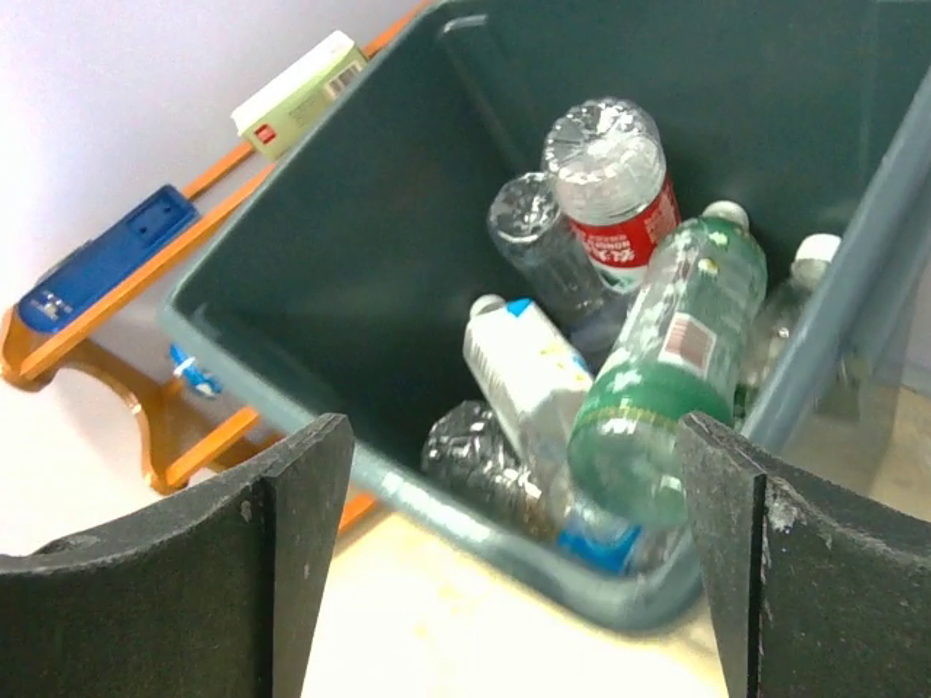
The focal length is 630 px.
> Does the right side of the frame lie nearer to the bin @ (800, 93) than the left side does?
yes
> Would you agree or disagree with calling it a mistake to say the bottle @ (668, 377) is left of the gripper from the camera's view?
agree
